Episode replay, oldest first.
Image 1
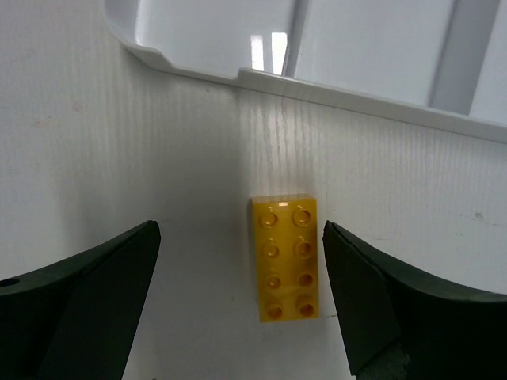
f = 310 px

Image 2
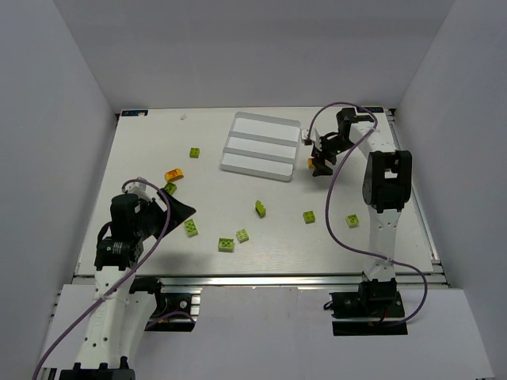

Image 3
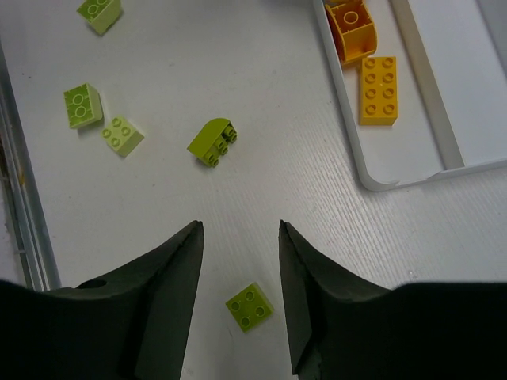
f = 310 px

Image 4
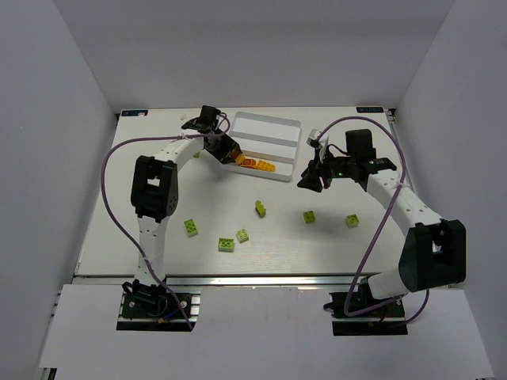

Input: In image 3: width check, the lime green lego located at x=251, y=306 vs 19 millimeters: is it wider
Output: yes
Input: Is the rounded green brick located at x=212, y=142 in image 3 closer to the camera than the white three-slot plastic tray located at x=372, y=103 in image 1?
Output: no
